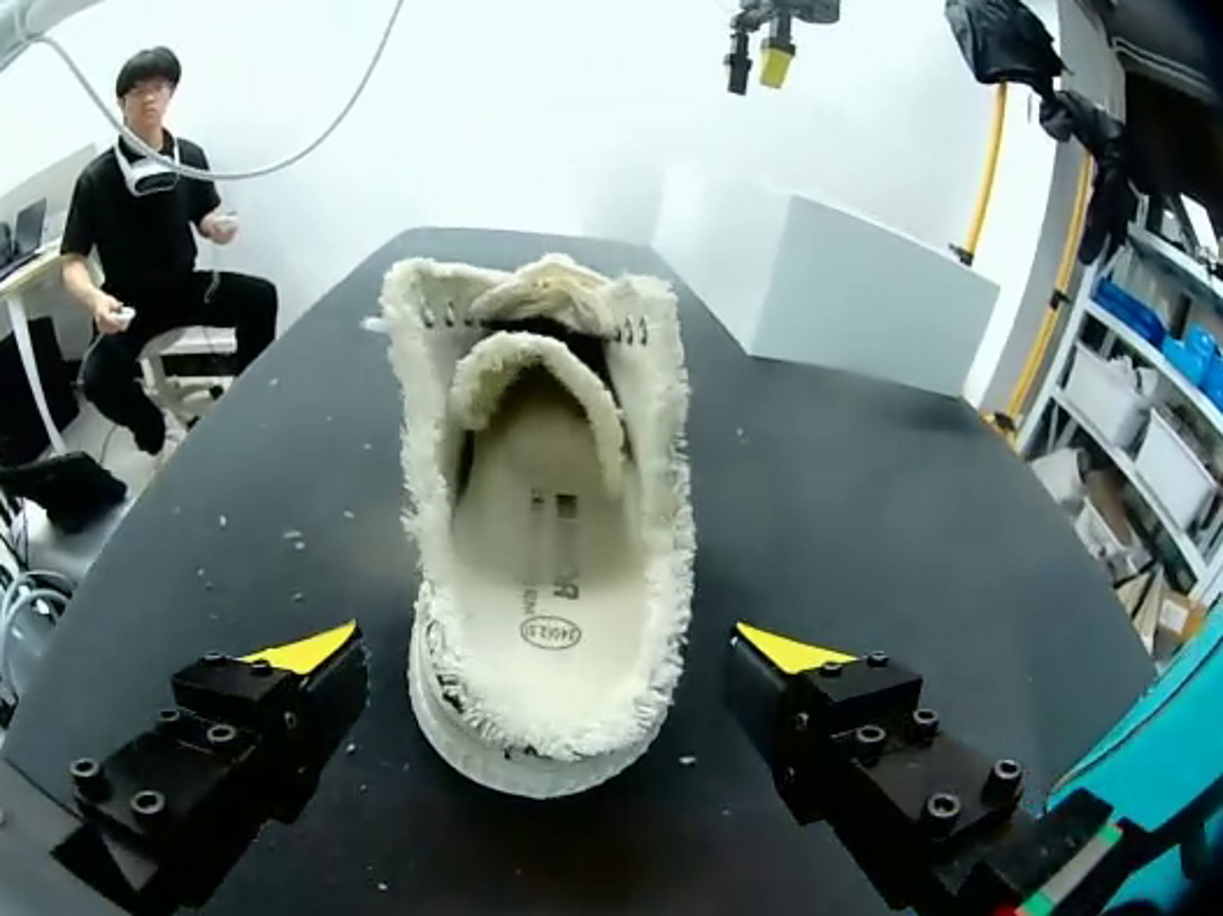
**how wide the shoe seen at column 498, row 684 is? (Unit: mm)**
73 millimetres

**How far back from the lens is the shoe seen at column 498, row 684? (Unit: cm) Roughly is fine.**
10 centimetres

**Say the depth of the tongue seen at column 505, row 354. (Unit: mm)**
144 millimetres

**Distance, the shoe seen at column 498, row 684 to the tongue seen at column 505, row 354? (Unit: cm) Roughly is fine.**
9 centimetres

